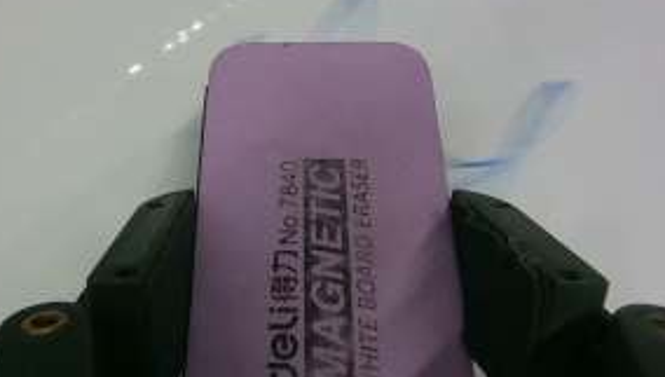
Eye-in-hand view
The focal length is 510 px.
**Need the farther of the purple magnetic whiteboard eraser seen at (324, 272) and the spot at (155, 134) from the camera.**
the spot at (155, 134)

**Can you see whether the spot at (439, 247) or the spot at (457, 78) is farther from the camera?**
the spot at (457, 78)

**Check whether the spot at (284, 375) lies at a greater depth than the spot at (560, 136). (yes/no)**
no

